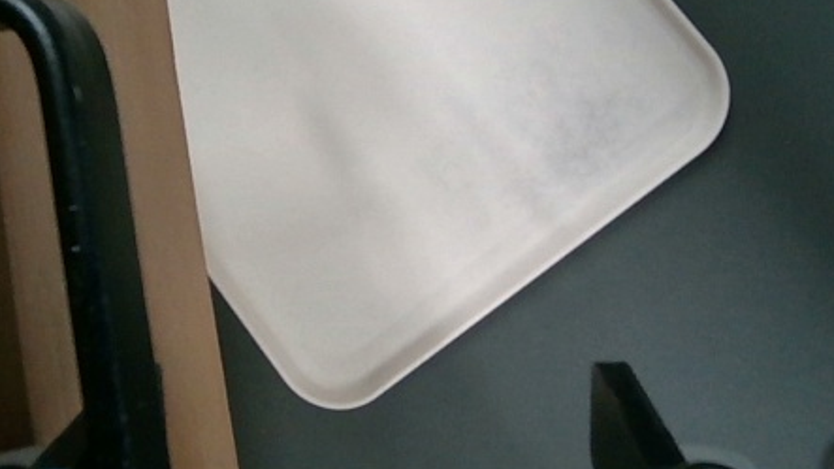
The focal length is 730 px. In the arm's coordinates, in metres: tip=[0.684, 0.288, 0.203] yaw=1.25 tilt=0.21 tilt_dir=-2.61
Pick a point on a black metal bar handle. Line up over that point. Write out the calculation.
Black metal bar handle: at (89, 242)
Spot straight below the gripper: (468, 235)
Offset right in the image ~ -0.033 m
Offset up in the image ~ 0.035 m
Image right, in the arm's axes = (cos(yaw), sin(yaw)) = (cos(1.25), sin(1.25)) = (0.315, 0.949)
Image up, in the arm's axes = (-sin(yaw), cos(yaw)) = (-0.949, 0.315)
Move = offset right * image right + offset up * image up = -0.033 * (0.315, 0.949) + 0.035 * (-0.949, 0.315) = (-0.044, -0.020) m
Target = tip + move = (0.684, 0.288) + (-0.044, -0.020) = (0.640, 0.268) m
Length of the move = sqrt((-0.044)**2 + (-0.020)**2) = 0.048 m
Lined up to begin with (within 0.02 m)? 0.048 >= 0.02, so no
